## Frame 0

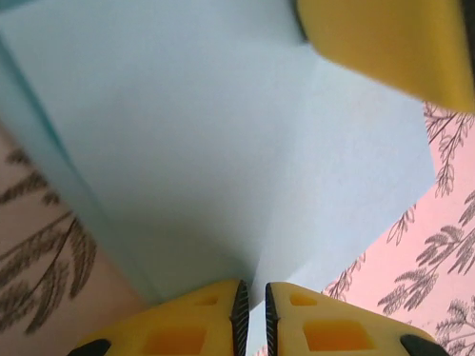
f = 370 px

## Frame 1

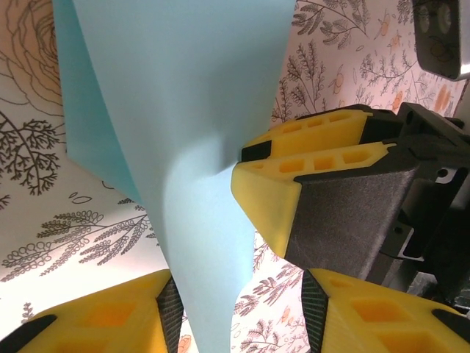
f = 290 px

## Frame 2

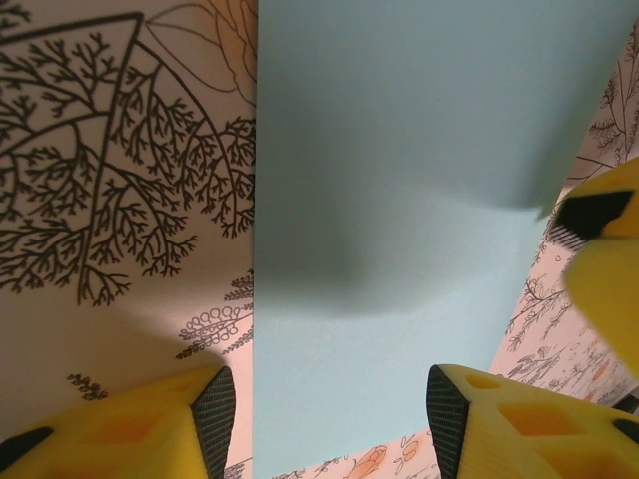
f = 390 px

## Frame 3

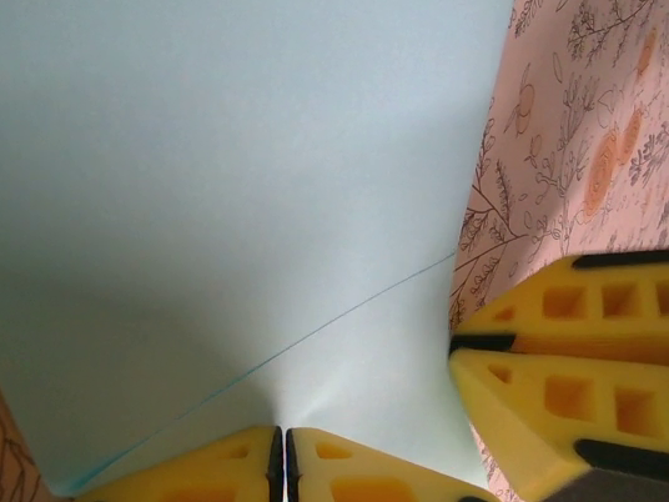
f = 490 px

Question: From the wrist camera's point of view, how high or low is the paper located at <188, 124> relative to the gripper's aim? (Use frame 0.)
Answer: Up 4.5 cm

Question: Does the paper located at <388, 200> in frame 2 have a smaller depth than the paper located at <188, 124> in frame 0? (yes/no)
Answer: No

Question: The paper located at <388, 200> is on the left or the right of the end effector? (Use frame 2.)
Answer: Right

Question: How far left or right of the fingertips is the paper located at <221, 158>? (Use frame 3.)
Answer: Left 0.9 cm

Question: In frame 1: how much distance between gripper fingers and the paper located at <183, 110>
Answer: 6.8 cm

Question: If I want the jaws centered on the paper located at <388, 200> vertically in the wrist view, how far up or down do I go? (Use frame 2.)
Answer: Up 3.8 cm

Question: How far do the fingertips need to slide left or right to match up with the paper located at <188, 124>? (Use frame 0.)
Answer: Left 1.4 cm

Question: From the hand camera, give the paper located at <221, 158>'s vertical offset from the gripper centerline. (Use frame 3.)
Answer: Up 5.7 cm

